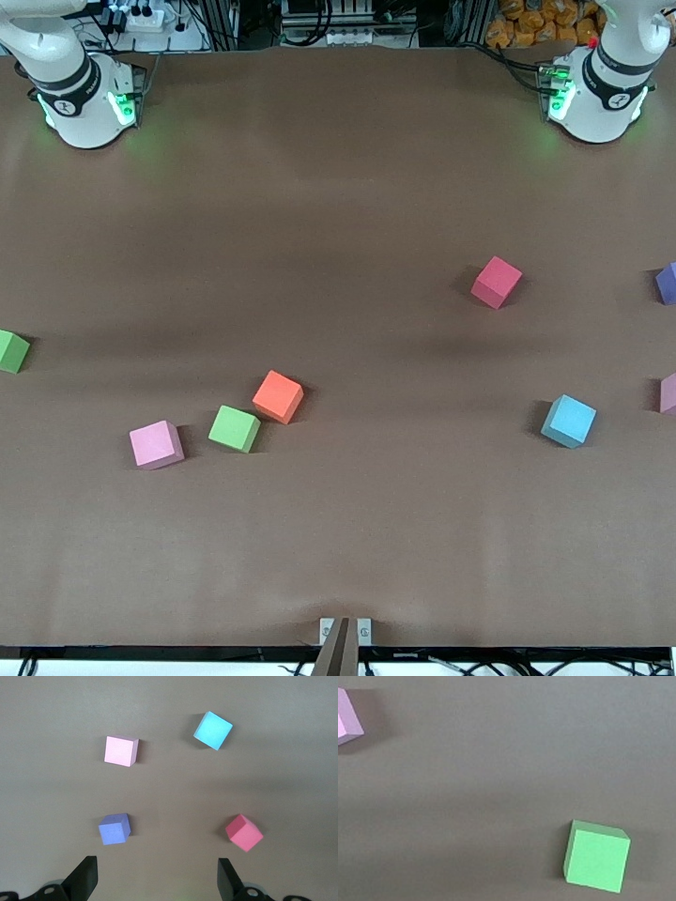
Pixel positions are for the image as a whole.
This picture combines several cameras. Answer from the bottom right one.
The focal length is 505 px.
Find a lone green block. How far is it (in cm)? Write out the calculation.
Pixel: (597, 856)
Edges: (590, 887), (602, 826)
Size in the image = sqrt((602 - 590)^2 + (887 - 826)^2) = 62 px
Real size: about 6.8 cm
Depth = focal length * real size / size in the image = 505 * 6.8 / 62 = 55.4 cm
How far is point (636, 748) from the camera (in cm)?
60.1
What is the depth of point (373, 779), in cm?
60.7
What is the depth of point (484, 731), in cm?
60.3
